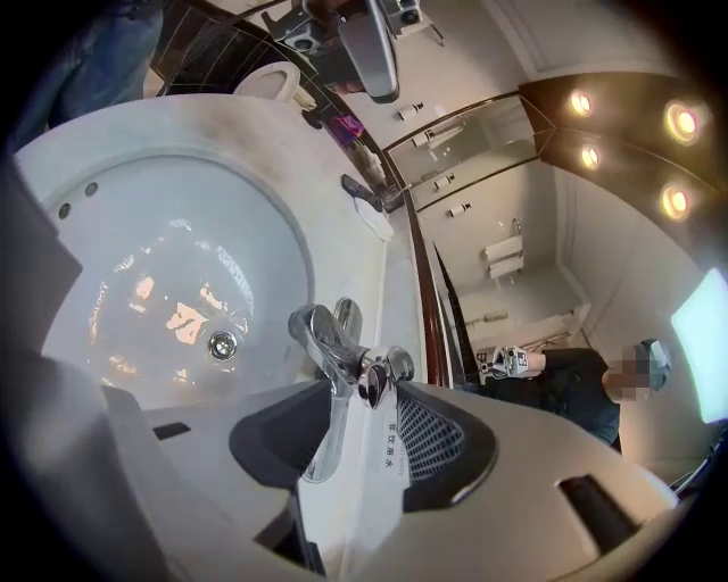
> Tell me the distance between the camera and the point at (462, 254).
144.7cm
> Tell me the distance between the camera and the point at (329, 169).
43.7cm
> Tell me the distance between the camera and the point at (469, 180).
103.4cm
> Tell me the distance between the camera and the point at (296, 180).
30.3cm
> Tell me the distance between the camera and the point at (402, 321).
33.7cm
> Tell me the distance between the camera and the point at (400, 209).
74.6cm
